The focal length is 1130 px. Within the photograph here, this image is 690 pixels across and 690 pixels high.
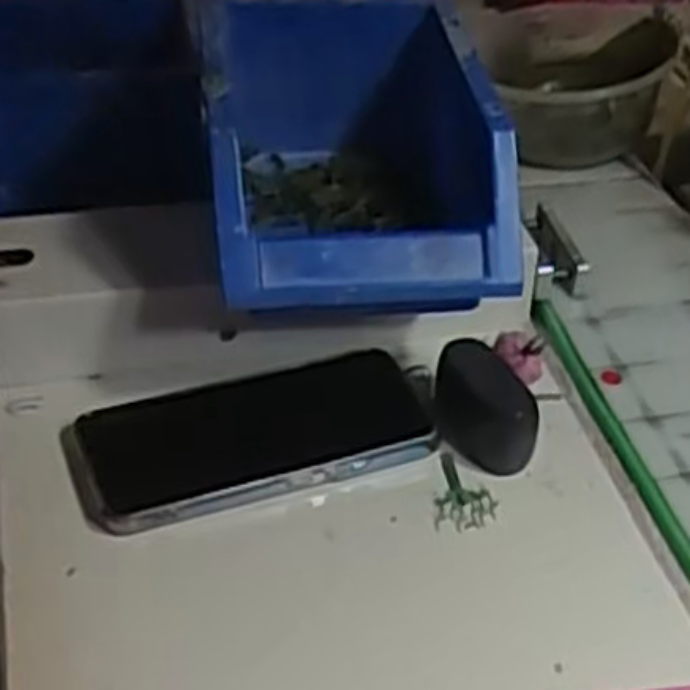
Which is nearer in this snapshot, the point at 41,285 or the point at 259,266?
the point at 259,266

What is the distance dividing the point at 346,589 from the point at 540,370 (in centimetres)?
15.6

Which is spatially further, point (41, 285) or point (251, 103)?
point (251, 103)

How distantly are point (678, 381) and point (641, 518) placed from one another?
0.09 meters

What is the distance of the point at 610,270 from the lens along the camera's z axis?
1.899 feet

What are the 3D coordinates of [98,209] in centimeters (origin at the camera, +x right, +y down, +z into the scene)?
(-11.8, -6.3, 57.7)

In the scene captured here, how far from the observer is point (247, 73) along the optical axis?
59.5 cm

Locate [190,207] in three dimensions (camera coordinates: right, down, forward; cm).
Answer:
(-7.4, -6.5, 57.7)

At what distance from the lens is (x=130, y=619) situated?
1.384 ft

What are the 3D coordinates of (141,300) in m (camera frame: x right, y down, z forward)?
(-0.090, -0.018, 0.524)

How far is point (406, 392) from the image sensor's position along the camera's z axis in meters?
0.54

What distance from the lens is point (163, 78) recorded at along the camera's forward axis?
1.915 feet

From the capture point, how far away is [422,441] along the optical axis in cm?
48.7

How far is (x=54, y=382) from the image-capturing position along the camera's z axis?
52.7 centimetres

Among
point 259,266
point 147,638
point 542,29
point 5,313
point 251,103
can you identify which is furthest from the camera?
point 542,29

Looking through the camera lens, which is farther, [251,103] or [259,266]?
[251,103]

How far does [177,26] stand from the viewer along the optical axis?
26.84 inches

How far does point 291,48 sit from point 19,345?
0.651ft

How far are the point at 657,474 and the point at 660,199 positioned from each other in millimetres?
233

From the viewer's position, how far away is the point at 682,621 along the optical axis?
420 mm

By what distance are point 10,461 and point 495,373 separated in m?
0.21

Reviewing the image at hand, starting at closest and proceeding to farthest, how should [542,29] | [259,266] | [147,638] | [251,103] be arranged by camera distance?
[147,638], [259,266], [251,103], [542,29]

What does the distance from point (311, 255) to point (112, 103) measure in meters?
0.19
